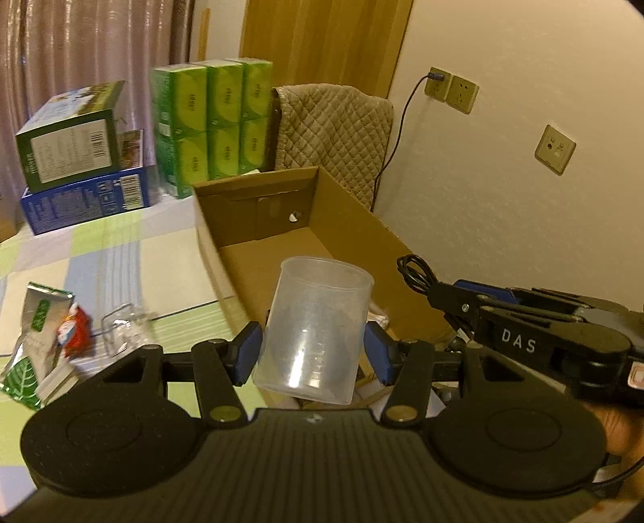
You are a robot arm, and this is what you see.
What is the distance between the spot at pixel (285, 160) and the spot at pixel (397, 168), measured point to point in inches? Best guess: 15.5 inches.
Of the two, the spot at pixel (564, 301) and the spot at pixel (308, 237), which one is farther back? The spot at pixel (308, 237) is deeper.
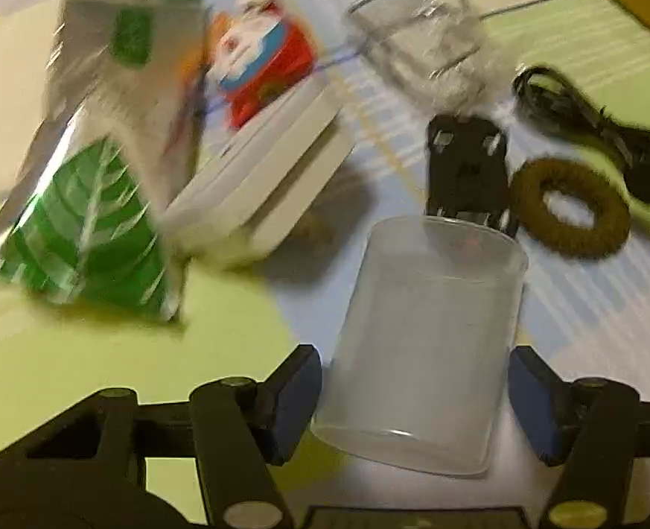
What is the distance between the spot at pixel (383, 492) and the spot at pixel (606, 287), measured point to point in inches? Best guess: 4.4 inches.
Of the two, the spot at pixel (479, 357) and the spot at pixel (606, 287), which one is farther back? The spot at pixel (606, 287) is deeper.
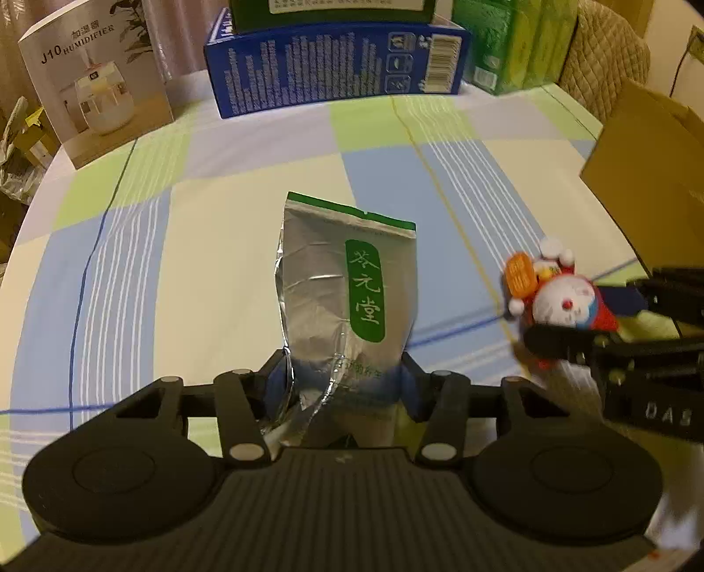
What is the distance between the spot at pixel (483, 42) and the spot at pixel (586, 147), measured point to point in inches? Best guess: 7.4 inches.
Of the two, the spot at pixel (175, 33) and the spot at pixel (230, 223), which one is farther back? The spot at pixel (175, 33) is deeper.
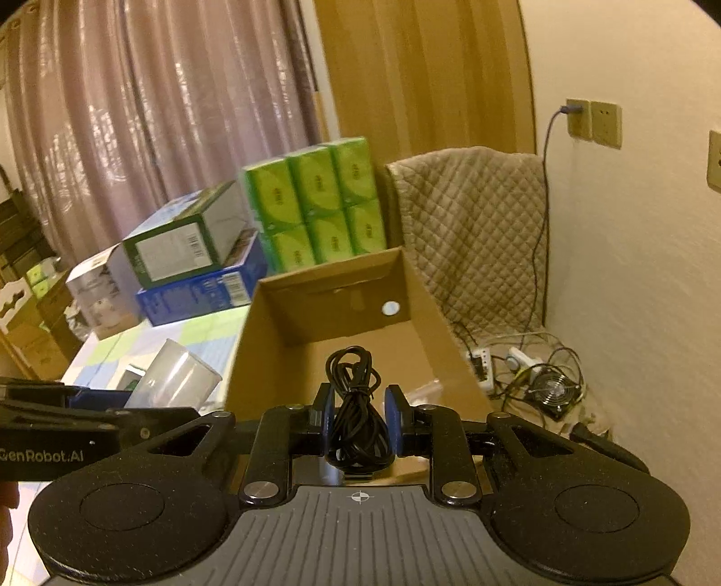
What is the distance between the spot at pixel (631, 387) and the spot at pixel (494, 301), measured point to point in inches? Best guess: 17.2 inches.
Of the two, the spot at pixel (252, 391) and the spot at pixel (313, 364), which one is farther back? The spot at pixel (313, 364) is deeper.
